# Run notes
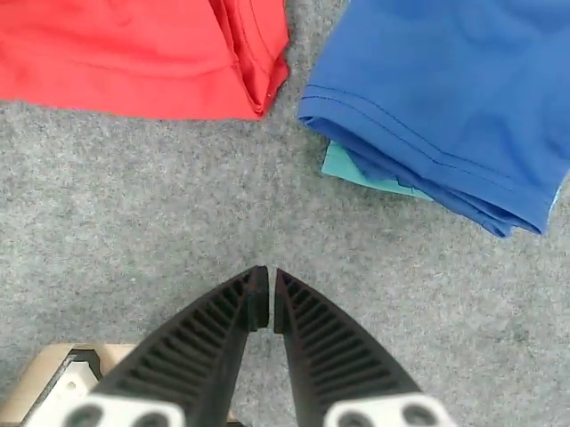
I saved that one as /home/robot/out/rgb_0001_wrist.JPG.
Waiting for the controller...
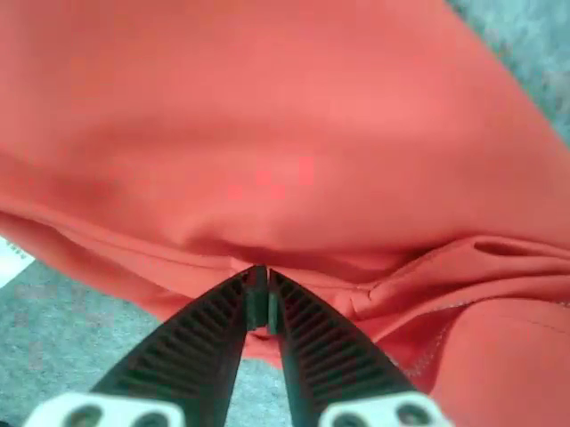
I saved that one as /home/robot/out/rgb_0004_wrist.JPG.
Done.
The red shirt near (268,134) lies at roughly 11.4 centimetres from the camera.
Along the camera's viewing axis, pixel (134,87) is 11.0 centimetres out.
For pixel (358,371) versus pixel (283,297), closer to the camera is pixel (358,371).
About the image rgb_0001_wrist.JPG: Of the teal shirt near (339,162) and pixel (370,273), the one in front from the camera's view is the teal shirt near (339,162).
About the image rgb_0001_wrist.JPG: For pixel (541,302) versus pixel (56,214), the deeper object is pixel (541,302).
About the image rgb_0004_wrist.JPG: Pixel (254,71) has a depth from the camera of 10.6 centimetres.
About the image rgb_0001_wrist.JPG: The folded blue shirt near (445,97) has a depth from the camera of 21.3 centimetres.
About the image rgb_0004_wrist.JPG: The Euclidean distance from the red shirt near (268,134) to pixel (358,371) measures 6.7 centimetres.
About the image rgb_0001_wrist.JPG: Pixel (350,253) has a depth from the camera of 26.9 centimetres.
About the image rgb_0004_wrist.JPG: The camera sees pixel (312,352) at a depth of 9.4 centimetres.
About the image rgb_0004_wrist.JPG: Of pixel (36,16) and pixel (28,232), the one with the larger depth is pixel (28,232).
